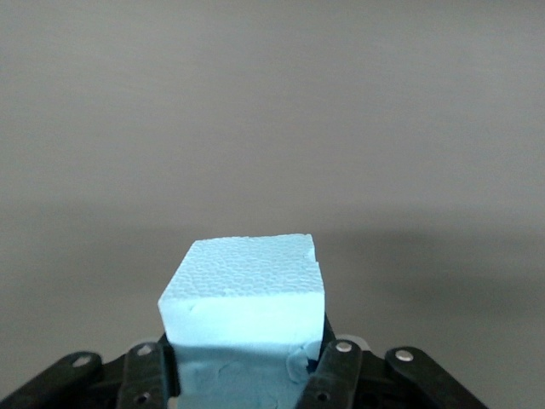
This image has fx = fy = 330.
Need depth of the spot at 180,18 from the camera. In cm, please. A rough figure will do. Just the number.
34
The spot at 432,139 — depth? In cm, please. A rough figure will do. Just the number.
35
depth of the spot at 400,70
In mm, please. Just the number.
339
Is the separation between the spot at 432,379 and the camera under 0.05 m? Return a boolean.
false
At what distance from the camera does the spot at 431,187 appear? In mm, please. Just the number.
365
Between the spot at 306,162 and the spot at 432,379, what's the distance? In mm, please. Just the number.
286
